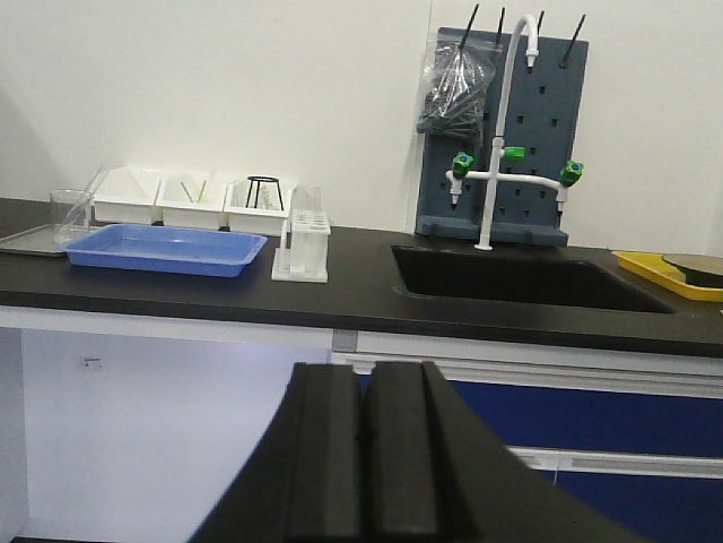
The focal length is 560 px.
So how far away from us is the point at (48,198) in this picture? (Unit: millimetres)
Roughly 1556 millimetres

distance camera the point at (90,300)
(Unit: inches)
Roughly 32.9 inches

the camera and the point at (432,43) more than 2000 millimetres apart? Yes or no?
No

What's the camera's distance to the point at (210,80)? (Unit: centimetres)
Roughly 149.8 centimetres

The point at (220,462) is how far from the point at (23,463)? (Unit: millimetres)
Roughly 448 millimetres

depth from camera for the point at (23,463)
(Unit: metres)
Roughly 1.297 metres

